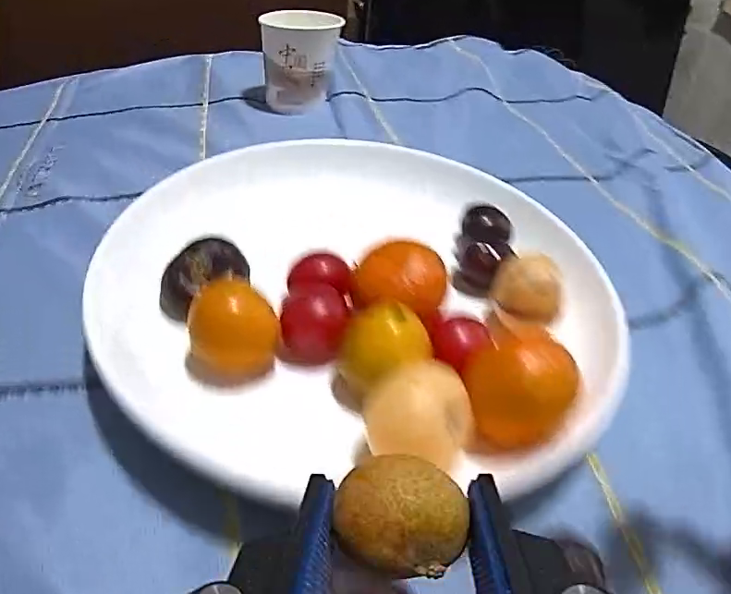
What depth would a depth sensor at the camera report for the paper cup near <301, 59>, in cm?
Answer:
I'd estimate 44.2 centimeters.
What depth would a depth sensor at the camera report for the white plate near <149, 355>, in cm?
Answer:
I'd estimate 23.0 centimeters.
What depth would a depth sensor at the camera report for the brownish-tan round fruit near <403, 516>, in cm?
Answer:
I'd estimate 10.1 centimeters.
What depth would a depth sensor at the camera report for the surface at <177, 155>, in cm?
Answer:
I'd estimate 40.5 centimeters.
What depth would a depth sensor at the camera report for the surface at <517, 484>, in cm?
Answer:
I'd estimate 17.8 centimeters.
